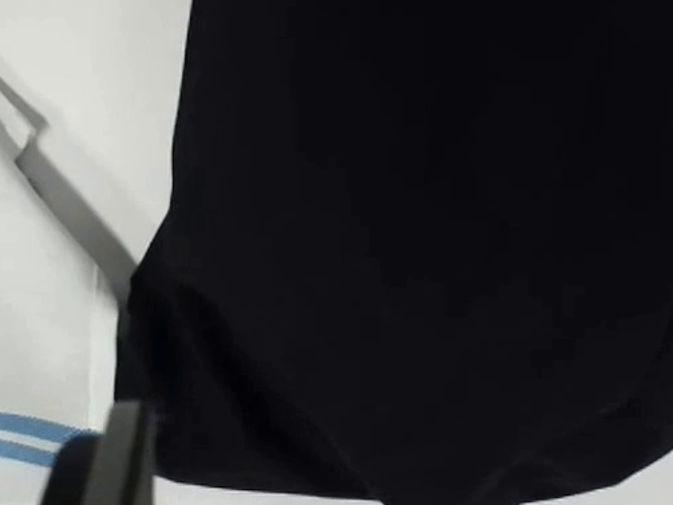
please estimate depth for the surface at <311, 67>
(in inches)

13.5 inches

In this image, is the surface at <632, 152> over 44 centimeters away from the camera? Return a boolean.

False

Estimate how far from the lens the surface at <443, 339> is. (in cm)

37.2 centimeters

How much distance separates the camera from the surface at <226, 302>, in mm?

389 millimeters

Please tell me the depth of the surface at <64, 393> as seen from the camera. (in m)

0.445 meters

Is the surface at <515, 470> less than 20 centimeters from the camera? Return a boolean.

False

